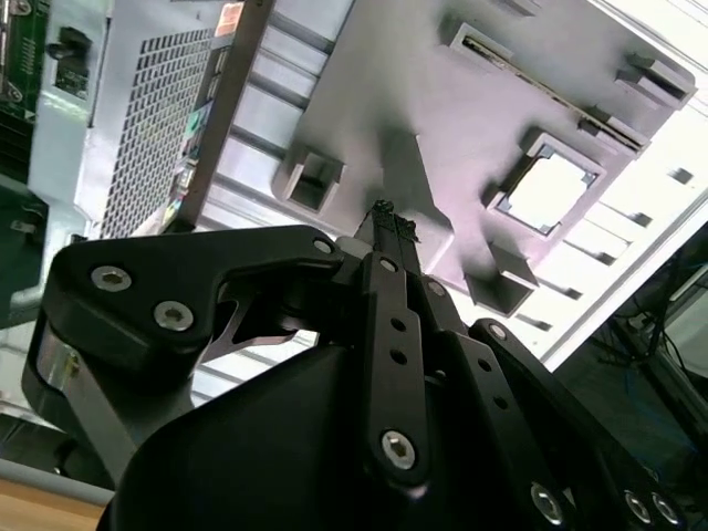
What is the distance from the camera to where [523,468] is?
0.07m

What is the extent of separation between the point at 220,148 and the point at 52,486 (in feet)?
2.84

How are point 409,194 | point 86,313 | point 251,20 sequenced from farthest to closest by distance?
point 251,20
point 409,194
point 86,313

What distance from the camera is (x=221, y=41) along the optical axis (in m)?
0.24

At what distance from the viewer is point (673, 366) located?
3.466 ft

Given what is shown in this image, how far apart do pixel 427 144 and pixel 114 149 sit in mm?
204

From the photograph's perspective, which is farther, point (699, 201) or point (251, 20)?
point (699, 201)

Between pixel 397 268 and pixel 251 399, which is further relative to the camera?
pixel 397 268

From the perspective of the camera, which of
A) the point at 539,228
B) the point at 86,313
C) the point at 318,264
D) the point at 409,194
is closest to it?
the point at 86,313

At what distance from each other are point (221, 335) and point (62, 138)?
0.10 meters

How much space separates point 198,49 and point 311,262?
0.539 ft

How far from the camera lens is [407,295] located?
4.90 inches

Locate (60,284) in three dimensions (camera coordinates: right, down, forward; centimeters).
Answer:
(-4.6, 0.3, 6.9)

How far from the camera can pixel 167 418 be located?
69 millimetres

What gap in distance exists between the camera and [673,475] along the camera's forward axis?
1830 millimetres

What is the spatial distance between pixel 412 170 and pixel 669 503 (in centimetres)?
19.1

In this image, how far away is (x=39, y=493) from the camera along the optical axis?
2.623 ft

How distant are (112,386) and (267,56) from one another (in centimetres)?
26.8

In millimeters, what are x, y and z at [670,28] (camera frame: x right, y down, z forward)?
(196, -145, 268)

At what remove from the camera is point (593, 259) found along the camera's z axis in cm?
35.8

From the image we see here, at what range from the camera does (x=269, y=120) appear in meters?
0.31

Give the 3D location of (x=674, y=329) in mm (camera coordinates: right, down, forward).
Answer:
(926, 189, 1248)

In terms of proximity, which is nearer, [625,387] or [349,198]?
[349,198]
